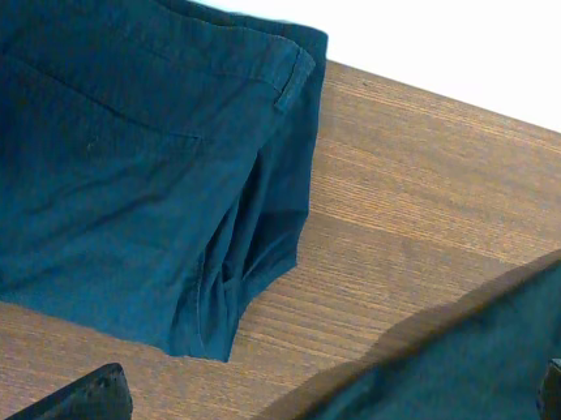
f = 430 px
Q: Is the gripper currently to the right of the navy garment near (120, 111), so that it must move left?
A: yes
Q: how far is the navy garment near (120, 111) off the gripper line vertically in the hand cam
(Unit: centimeters) Tell me briefly.
A: 2.3 cm up relative to the gripper axis.
